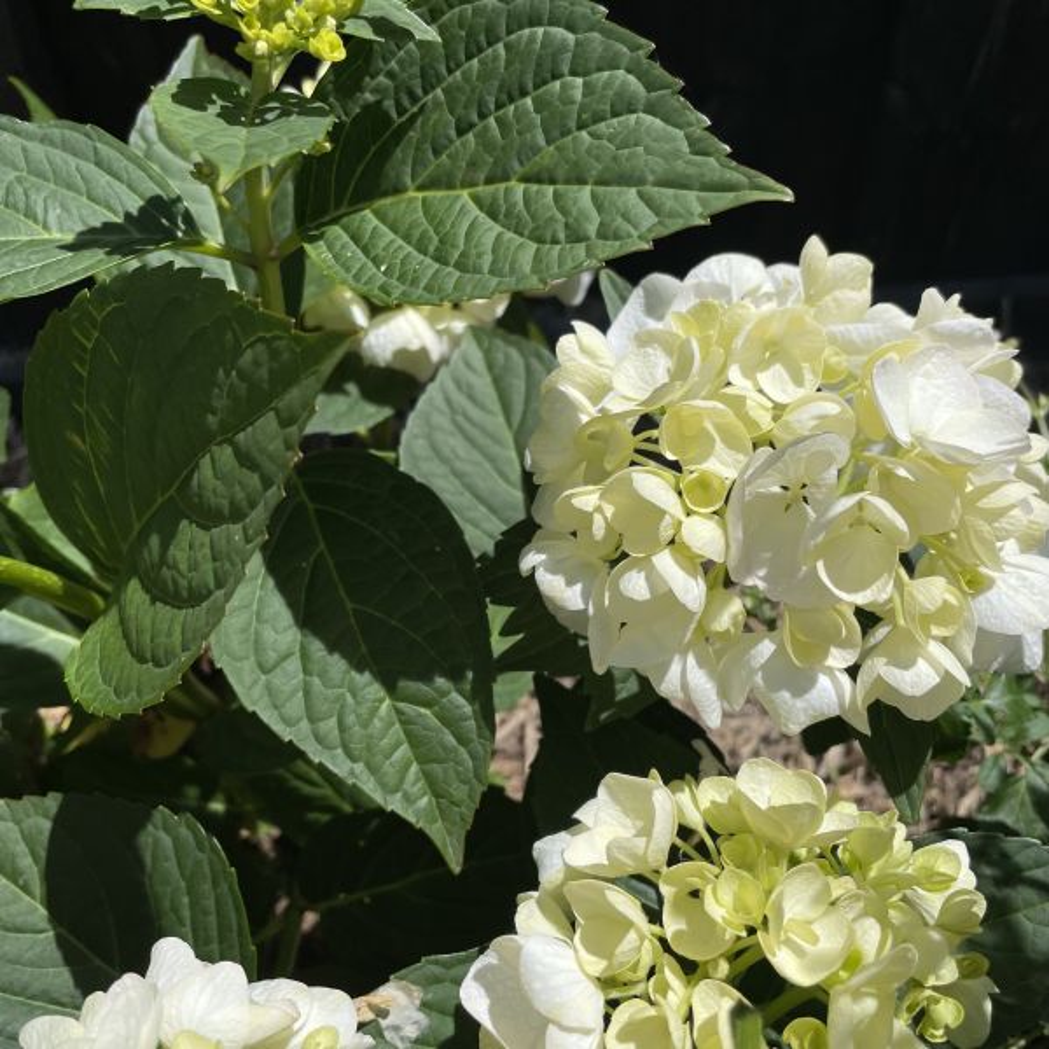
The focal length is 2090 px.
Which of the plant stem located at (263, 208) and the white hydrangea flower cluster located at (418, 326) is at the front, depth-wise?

Looks like the plant stem.

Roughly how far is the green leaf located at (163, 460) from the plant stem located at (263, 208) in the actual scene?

Somewhere around 8.3 centimeters.

